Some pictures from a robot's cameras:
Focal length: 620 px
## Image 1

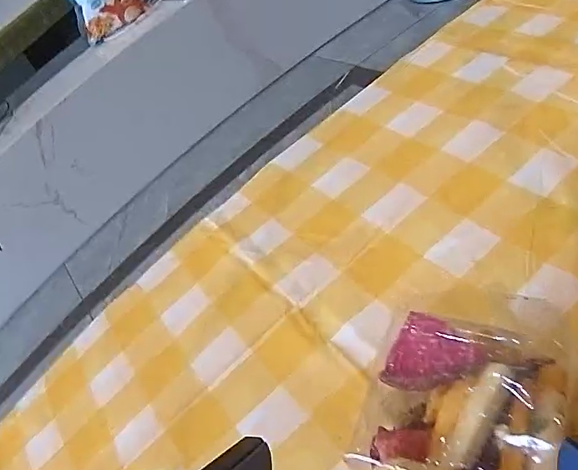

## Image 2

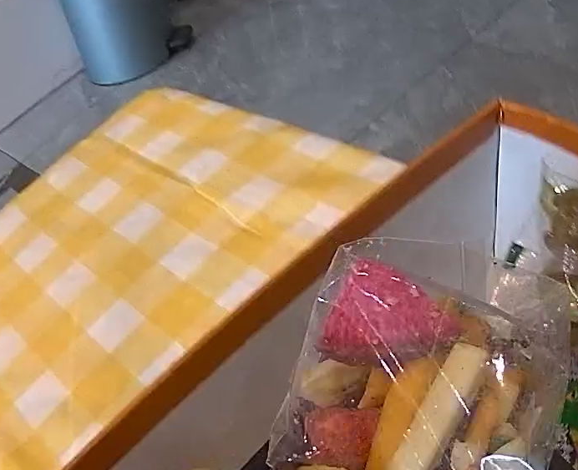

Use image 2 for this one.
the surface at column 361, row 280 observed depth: 14cm
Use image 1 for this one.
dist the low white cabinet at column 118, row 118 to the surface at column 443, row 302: 121cm
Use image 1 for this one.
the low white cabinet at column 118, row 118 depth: 134cm
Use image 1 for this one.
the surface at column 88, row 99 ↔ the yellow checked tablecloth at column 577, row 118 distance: 118cm
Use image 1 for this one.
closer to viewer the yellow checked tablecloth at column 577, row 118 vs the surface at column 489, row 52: the yellow checked tablecloth at column 577, row 118
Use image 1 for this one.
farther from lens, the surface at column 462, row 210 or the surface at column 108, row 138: the surface at column 108, row 138
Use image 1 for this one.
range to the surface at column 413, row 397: 18cm
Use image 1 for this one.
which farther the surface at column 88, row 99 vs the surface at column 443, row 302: the surface at column 88, row 99
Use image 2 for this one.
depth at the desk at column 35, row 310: 36cm
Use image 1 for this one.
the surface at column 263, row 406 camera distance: 27cm
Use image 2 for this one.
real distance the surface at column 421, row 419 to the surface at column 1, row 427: 26cm
